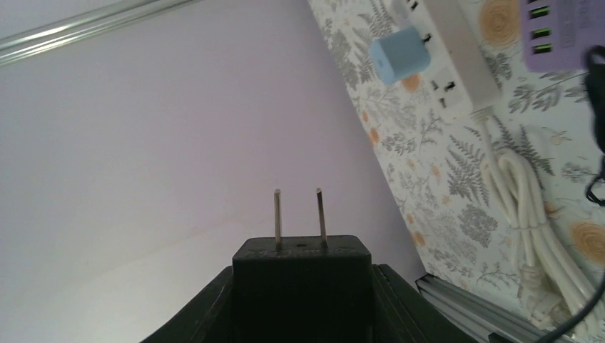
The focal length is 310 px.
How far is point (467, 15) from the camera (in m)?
0.267
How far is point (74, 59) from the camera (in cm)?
57.8
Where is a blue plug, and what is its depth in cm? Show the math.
Location: (399, 56)
Endpoints: (391, 35), (408, 76)
Span in pixels = sqrt((408 - 391)**2 + (76 - 35)**2) = 44 px
Actual span ~ 4.2 cm
Distance = focal length * actual span / span in pixels = 310 * 4.2 / 44 = 29.6 cm
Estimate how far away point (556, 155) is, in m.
0.244
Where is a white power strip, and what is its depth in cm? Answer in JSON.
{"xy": [459, 78], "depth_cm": 26.7}
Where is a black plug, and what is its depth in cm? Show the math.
Location: (301, 276)
Endpoints: (232, 265), (371, 265)
Span in pixels = 371 - 232 = 139 px
Actual span ~ 3.7 cm
Distance = focal length * actual span / span in pixels = 310 * 3.7 / 139 = 8.3 cm
